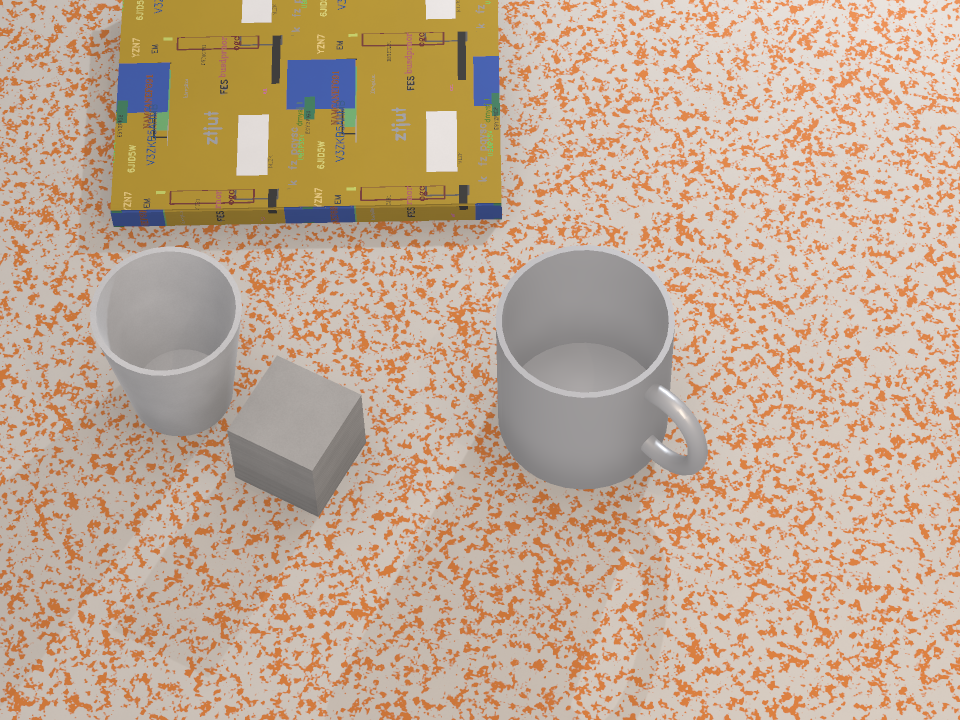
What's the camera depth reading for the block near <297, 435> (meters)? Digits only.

1.53

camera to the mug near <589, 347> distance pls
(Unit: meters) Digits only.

1.61

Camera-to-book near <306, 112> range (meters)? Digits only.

1.68

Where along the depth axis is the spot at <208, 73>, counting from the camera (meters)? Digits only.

1.69

